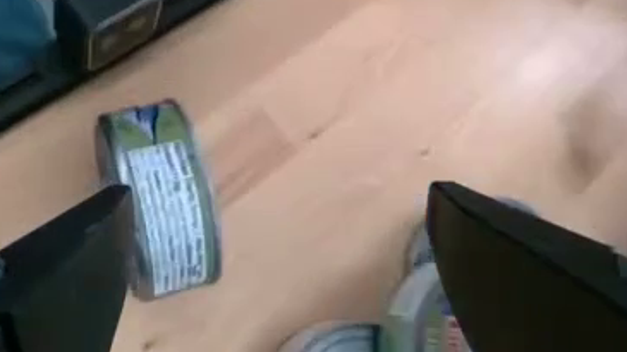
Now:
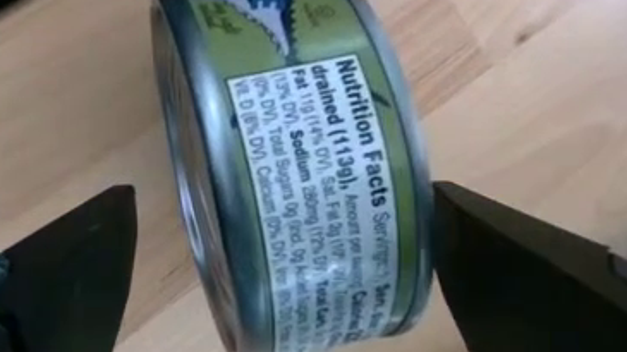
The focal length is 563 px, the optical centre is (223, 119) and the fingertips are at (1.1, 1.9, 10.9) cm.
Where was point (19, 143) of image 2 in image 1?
[18, 205]
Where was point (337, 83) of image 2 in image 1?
[173, 151]
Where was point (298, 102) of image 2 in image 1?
[156, 159]
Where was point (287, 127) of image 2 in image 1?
[151, 169]
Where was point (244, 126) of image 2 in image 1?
[134, 170]
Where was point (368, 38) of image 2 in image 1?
[187, 133]
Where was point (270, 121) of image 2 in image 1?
[144, 167]
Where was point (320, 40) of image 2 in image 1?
[167, 135]
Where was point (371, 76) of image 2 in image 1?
[187, 147]
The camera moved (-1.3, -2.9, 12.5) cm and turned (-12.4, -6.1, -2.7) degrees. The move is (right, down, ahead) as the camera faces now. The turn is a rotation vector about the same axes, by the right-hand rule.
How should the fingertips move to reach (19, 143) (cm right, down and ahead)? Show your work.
In image 1: (18, 205)
Lens distortion: small
With the camera's turn undone = (18, 205) rotated by (12.4, 6.1, 2.7) degrees = (84, 74)
Disparity in y = 74 - 143 = -69 px
Pixels from centre = 74 - 119 = -45 px
Depth = (focal length × move down - pixels from centre × move ahead) / disparity = (563 × (-2.9) - (-45) × 12.5) / (-69) = (-1632.7 - (-562.5)) / (-69) = -1070.2 / (-69) = 15.5 cm
Right of the camera = (x - centre x) × depth / focal length = (19 - 223) × 15.5 / 563 = -5.6 cm
Down from the camera = (y - centre y) × depth / focal length = (143 - 119) × 15.5 / 563 = 0.7 cm
From the fingertips = (right, down, depth) - fingertips = (-5.6, 0.7, 15.5) - (1.1, 1.9, 10.9) = (-6.7, -1.2, 4.6) cm
If I closed now, would that point be between the fingertips? no
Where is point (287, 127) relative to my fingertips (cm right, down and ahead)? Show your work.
In image 1: (151, 169)
Lens distortion: small
With the camera's turn undone = (151, 169) rotated by (12.4, 6.1, 2.7) degrees = (212, 45)
Disparity in y = 45 - 127 = -82 px
Pixels from centre = 45 - 119 = -74 px
Depth = (focal length × move down - pixels from centre × move ahead) / disparity = (563 × (-2.9) - (-74) × 12.5) / (-82) = (-1632.7 - (-925)) / (-82) = -707.7 / (-82) = 8.6 cm
Right of the camera = (x - centre x) × depth / focal length = (287 - 223) × 8.6 / 563 = 1.0 cm
Down from the camera = (y - centre y) × depth / focal length = (127 - 119) × 8.6 / 563 = 0.1 cm
From the fingertips = (right, down, depth) - fingertips = (1.0, 0.1, 8.6) - (1.1, 1.9, 10.9) = (-0.1, -1.8, -2.3) cm
If I closed now, would that point be between the fingertips? no
